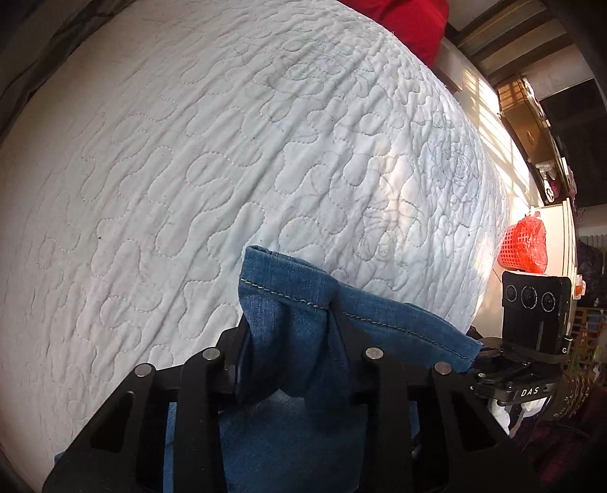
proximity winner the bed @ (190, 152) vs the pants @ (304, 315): pants
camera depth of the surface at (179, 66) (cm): 13.4
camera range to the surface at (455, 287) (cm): 21.7
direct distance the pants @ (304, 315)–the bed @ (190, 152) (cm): 12.7
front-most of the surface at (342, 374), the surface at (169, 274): surface at (342, 374)
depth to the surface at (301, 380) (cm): 11.4
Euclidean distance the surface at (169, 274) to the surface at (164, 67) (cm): 17.4
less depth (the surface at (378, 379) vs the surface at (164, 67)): surface at (378, 379)
